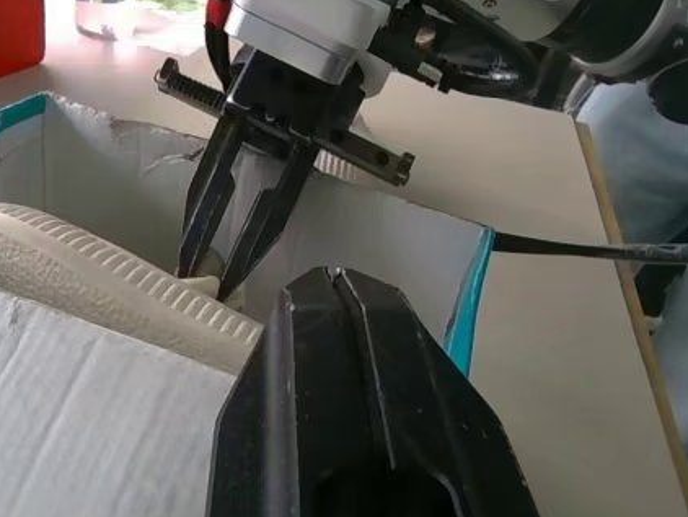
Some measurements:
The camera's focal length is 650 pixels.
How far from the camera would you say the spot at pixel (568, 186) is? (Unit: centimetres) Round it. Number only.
54
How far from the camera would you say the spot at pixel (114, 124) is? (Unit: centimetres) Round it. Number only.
26
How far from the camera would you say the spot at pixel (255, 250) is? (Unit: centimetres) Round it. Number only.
24
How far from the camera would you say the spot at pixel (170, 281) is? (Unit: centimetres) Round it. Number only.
20
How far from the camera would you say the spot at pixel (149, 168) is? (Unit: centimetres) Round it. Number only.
26
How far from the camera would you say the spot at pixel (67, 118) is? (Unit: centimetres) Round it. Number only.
26
